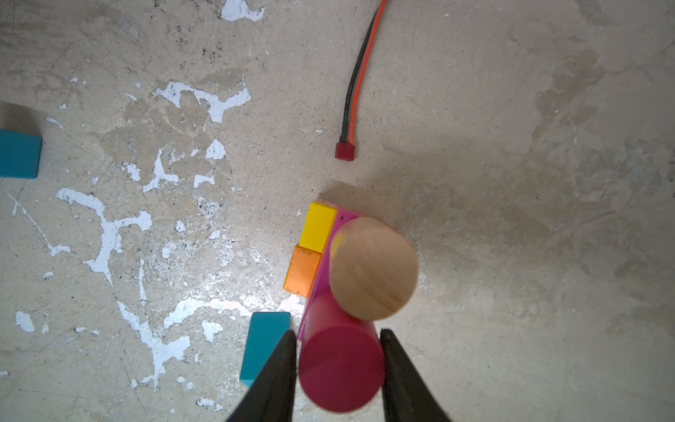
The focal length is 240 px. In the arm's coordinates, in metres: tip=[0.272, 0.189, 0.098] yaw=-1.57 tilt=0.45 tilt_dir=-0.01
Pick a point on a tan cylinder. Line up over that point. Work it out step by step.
Tan cylinder: at (373, 257)
Where the gripper would land: (334, 345)
Gap right in the picture ≈ 0.013 m
Gap up in the picture ≈ 0.036 m
Picture right, in the arm's axes = (cos(yaw), sin(yaw)) = (cos(-1.57), sin(-1.57)) = (0.001, -1.000)
Picture up, in the arm's axes = (-sin(yaw), cos(yaw)) = (1.000, 0.001)
Move = gap right * picture right + gap up * picture up = 0.013 * (0.001, -1.000) + 0.036 * (1.000, 0.001) = (0.036, -0.013) m
Goal = tip + move = (0.272, 0.189) + (0.036, -0.013) = (0.308, 0.176) m
Distance to move = sqrt(0.036^2 + (-0.013)^2) = 0.038 m
Lined up before the move (within 0.02 m)? 0.038 >= 0.02, so no
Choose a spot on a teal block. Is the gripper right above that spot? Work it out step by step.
Teal block: at (270, 324)
Where the gripper would land: (334, 345)
Gap right in the picture ≈ -0.047 m
Gap up in the picture ≈ -0.031 m, after correcting for the viewing angle (in raw pixels, the point is above the landing spot)
Picture right, in the arm's axes = (cos(yaw), sin(yaw)) = (cos(-1.57), sin(-1.57)) = (0.001, -1.000)
Picture up, in the arm's axes = (-sin(yaw), cos(yaw)) = (1.000, 0.001)
Move = gap right * picture right + gap up * picture up = -0.047 * (0.001, -1.000) + (-0.031) * (1.000, 0.001) = (-0.031, 0.047) m
Goal = tip + move = (0.272, 0.189) + (-0.031, 0.047) = (0.241, 0.236) m
Distance to move = sqrt((-0.031)^2 + 0.047^2) = 0.056 m
Lined up (within 0.02 m)? 0.056 >= 0.02, so no
